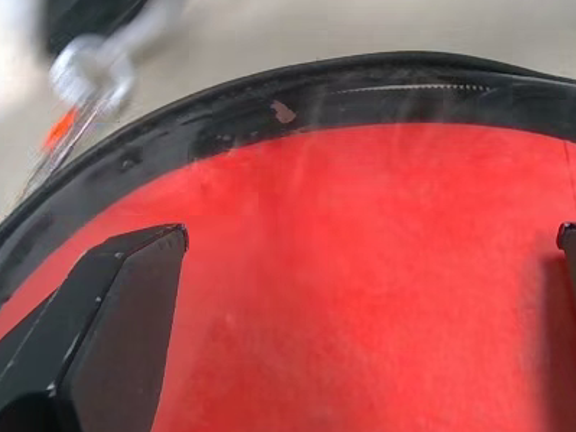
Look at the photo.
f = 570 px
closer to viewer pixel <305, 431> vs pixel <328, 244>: pixel <305, 431>
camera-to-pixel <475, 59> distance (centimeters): 12.7
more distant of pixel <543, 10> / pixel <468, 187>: pixel <543, 10>
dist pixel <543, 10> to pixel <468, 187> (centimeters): 8.0
